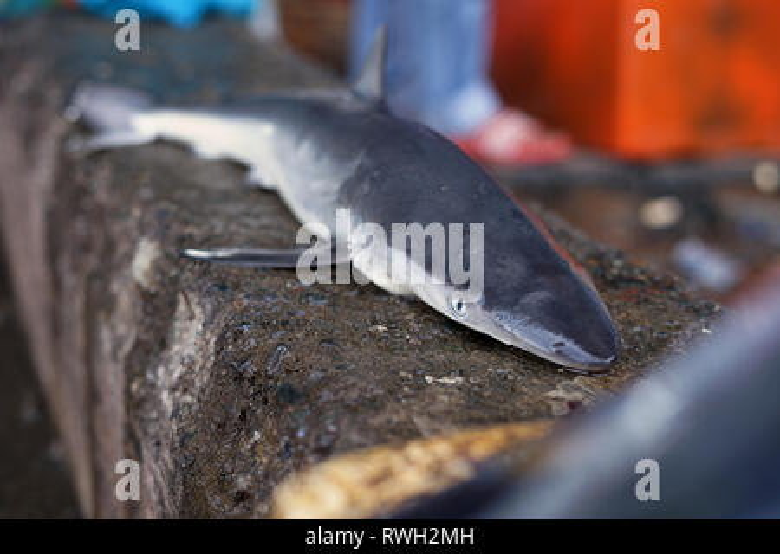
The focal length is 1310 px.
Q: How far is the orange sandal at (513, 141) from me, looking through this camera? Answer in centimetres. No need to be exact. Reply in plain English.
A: From the viewpoint of this photo, the orange sandal at (513, 141) is 220 centimetres away.
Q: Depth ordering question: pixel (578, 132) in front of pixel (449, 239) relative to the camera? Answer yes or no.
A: no
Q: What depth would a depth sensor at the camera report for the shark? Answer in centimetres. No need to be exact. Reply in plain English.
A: In this image, the depth of the shark is roughly 92 centimetres.
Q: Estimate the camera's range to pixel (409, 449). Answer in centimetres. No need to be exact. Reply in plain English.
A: The estimated depth of pixel (409, 449) from the camera is 73 centimetres.
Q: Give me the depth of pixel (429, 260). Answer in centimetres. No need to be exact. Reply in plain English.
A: The distance between the camera and pixel (429, 260) comes out to 86 centimetres.
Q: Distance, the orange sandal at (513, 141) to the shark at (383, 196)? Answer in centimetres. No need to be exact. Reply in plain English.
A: The direct distance between the orange sandal at (513, 141) and the shark at (383, 196) works out to 130 centimetres.
